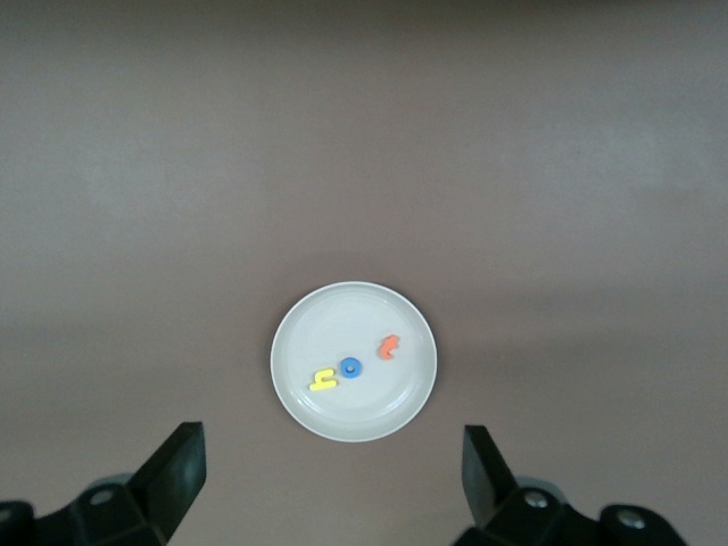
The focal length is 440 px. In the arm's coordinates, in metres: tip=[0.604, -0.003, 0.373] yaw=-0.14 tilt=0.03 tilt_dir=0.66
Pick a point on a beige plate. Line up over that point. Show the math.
Beige plate: at (354, 313)
Where the gripper would land: (348, 295)
Gap right in the image: about 0.006 m
Gap up in the image: about -0.022 m
Image right, in the arm's axes = (cos(yaw), sin(yaw)) = (cos(-0.14), sin(-0.14)) = (0.990, -0.140)
Image up, in the arm's axes = (-sin(yaw), cos(yaw)) = (0.140, 0.990)
Move = gap right * image right + gap up * image up = 0.006 * (0.990, -0.140) + (-0.022) * (0.140, 0.990) = (0.003, -0.023) m
Target = tip + move = (0.604, -0.003) + (0.003, -0.023) = (0.607, -0.026) m
Distance to move = sqrt(0.003^2 + (-0.023)^2) = 0.023 m
Lined up already (within 0.02 m)? 0.023 >= 0.02, so no
